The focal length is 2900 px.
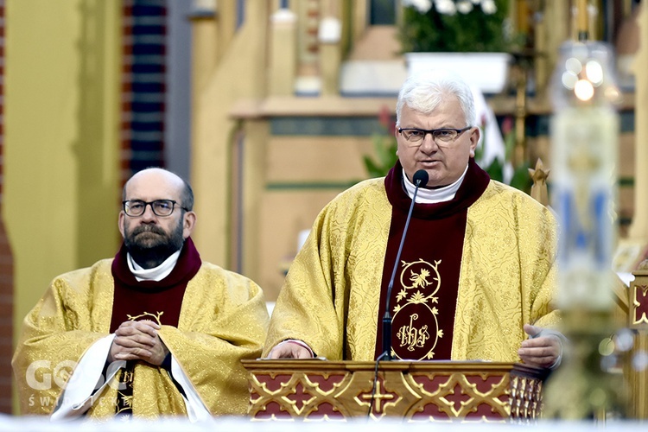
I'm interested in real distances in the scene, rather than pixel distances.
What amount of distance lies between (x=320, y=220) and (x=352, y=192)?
0.84 ft

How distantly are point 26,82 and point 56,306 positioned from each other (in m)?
8.87

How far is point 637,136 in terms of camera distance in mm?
16687

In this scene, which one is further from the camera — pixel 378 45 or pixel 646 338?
pixel 378 45

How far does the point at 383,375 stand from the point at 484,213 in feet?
7.32

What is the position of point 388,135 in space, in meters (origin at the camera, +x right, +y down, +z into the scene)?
(0.41, -0.51, 18.41)

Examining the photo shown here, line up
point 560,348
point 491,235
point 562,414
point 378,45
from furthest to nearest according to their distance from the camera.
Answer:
point 378,45, point 491,235, point 560,348, point 562,414

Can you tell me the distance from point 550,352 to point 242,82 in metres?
11.3

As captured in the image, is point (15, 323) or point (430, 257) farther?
point (15, 323)

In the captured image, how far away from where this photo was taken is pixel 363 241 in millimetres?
10242

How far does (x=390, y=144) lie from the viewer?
59.1 feet

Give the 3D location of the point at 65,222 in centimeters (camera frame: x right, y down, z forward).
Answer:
(-179, 4, 1998)

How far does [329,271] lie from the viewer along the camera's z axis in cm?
1005

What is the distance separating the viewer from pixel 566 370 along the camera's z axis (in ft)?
17.1

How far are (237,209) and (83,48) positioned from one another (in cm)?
179

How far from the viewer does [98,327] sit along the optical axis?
438 inches

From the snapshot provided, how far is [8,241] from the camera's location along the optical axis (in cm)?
1950

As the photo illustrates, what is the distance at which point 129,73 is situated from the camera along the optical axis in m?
20.5

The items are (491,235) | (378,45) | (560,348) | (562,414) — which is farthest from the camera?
(378,45)

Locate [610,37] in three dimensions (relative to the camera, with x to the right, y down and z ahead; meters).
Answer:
(1.84, -1.14, 18.56)

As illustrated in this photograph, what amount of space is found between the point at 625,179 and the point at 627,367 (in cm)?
719

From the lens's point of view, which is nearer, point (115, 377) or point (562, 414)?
point (562, 414)

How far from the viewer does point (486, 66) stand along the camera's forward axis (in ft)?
58.1
